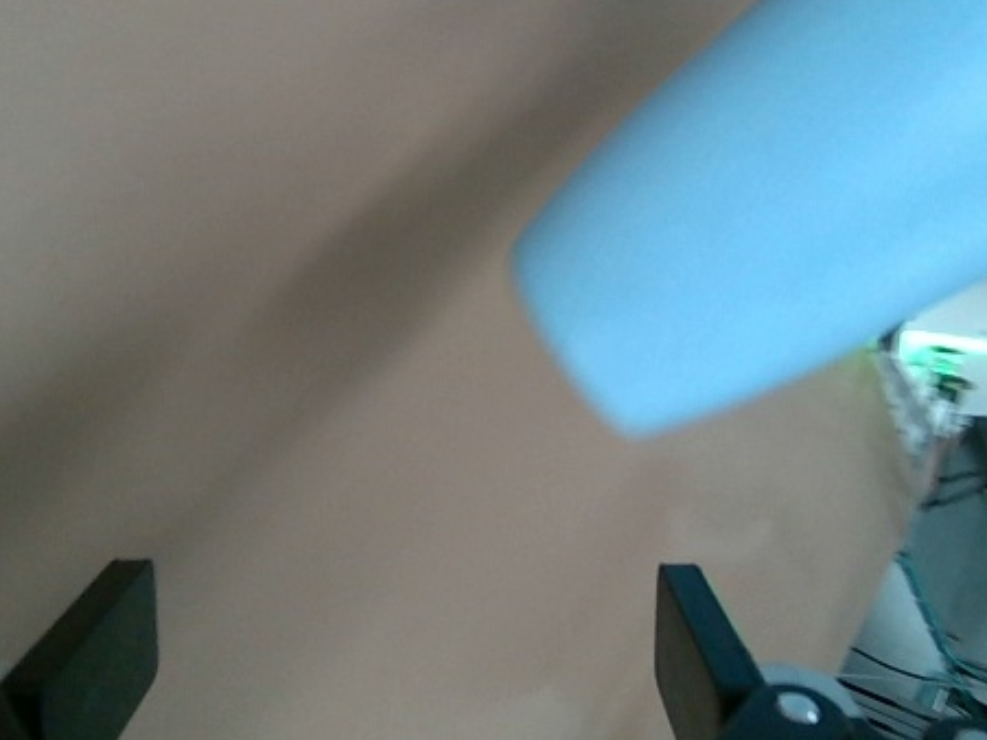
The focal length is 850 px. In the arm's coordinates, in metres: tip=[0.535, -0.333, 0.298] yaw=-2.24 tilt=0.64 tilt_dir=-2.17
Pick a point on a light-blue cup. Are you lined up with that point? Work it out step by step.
Light-blue cup: pixel (907, 119)
Spot straight below the gripper: (65, 372)
Offset right in the image ≈ 0.156 m
Offset up in the image ≈ 0.095 m
Image right, in the arm's axes = (cos(yaw), sin(yaw)) = (cos(-2.24), sin(-2.24)) = (-0.620, -0.784)
Image up, in the arm's axes = (-sin(yaw), cos(yaw)) = (0.784, -0.620)
Move = offset right × image right + offset up × image up = 0.156 × (-0.620, -0.784) + 0.095 × (0.784, -0.620) = (-0.022, -0.181) m
Goal = tip + move = (0.535, -0.333) + (-0.022, -0.181) = (0.513, -0.514) m
Length of the move = √((-0.022)² + (-0.181)²) = 0.182 m
Lined up (within 0.02 m)? 0.182 ≥ 0.02, so no
